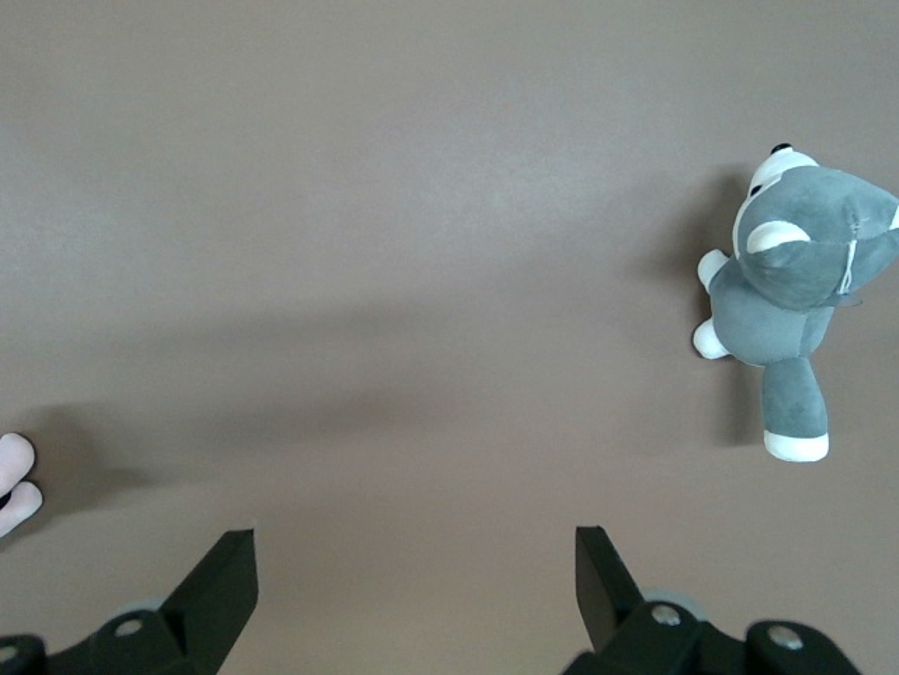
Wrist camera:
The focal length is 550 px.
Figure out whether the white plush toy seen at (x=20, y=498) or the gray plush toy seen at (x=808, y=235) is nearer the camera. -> The gray plush toy is closer.
